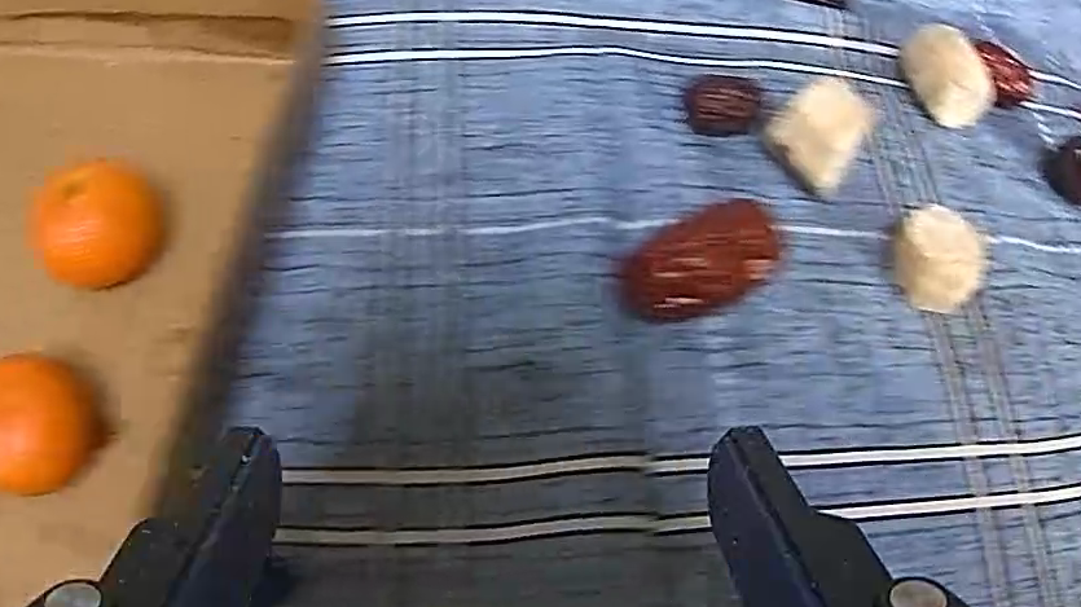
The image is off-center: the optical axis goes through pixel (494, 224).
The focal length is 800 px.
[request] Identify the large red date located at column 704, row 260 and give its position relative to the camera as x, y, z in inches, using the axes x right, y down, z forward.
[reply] (2.0, 0.3, 7.5)
